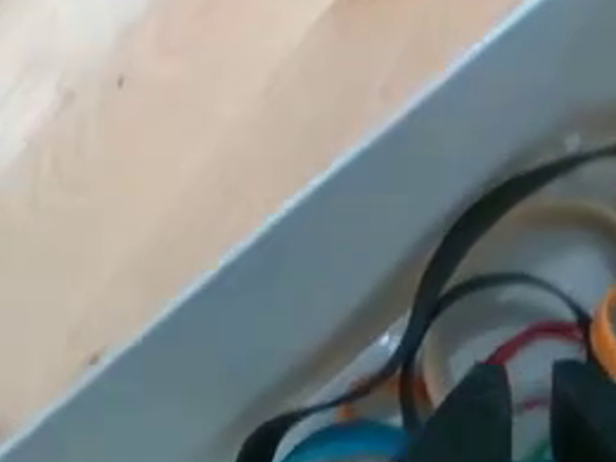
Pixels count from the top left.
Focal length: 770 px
Looking at this photo, is the surface at 605,316 or the surface at 607,226 farther from where the picture was taken?
surface at 607,226
How much distance lies between the surface at 200,190 and the surface at 231,39, point to point? (Unit: m) Round it. Digits only.
0.05
Calculate the distance from the surface at 607,226 to the surface at 86,337. (Unit: m) Round it. Digits only.
0.14
Tell me how far into the scene the surface at 524,406 sits, measured from the camera. (Unit: m) Round it. Digits only.
0.18
Which of the surface at 231,39 and the surface at 557,316 is the camera farther from?
surface at 231,39
What is the depth value of the surface at 86,337? (Unit: m) Round it. Digits only.
0.21
how far between the surface at 605,316 and the surface at 524,406
(Unit: m) Round it. Digits only.
0.04
For this image, determine the depth of the surface at 200,190. (Unit: m) Round it. Digits only.
0.22
